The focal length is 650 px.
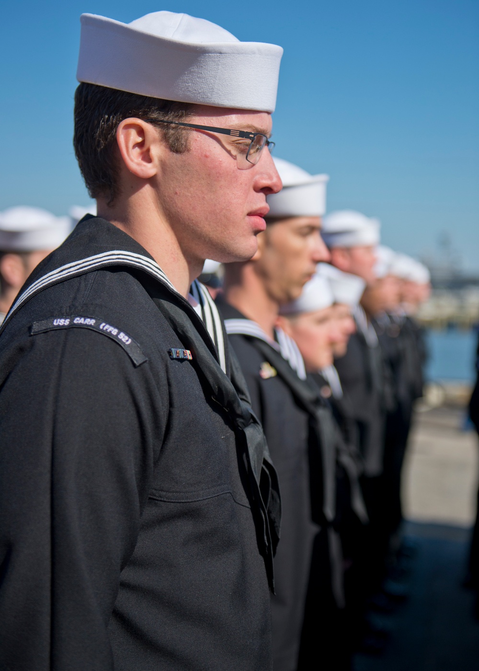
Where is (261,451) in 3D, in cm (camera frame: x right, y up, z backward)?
(5, -29, -162)

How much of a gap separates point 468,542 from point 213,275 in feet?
13.8

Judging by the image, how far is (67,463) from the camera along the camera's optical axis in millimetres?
1092

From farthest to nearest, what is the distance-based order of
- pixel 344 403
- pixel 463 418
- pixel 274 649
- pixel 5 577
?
pixel 463 418 → pixel 344 403 → pixel 274 649 → pixel 5 577

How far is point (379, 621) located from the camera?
5055 millimetres

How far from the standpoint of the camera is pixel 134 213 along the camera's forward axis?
1523 millimetres

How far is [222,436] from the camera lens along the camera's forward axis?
59.3 inches

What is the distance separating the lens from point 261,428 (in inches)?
65.9

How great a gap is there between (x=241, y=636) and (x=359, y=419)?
3707 millimetres

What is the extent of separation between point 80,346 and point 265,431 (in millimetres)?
1439

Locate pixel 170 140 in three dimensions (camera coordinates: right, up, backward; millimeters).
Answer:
(-156, 443, -1480)

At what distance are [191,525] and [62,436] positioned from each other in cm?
38

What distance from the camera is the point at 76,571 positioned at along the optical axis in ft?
3.57

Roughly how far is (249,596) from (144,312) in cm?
68

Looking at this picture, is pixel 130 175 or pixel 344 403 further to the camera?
pixel 344 403

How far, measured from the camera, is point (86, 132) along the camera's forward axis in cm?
155

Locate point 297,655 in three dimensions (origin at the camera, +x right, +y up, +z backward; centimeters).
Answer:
(23, -127, -260)

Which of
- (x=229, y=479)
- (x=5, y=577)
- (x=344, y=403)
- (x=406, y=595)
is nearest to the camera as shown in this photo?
(x=5, y=577)

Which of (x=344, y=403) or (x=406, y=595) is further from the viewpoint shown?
(x=406, y=595)

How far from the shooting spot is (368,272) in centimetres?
552

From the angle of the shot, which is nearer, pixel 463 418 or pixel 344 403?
pixel 344 403

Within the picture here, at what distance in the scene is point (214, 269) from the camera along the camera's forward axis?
5.87 m

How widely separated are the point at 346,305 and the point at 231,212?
278 cm
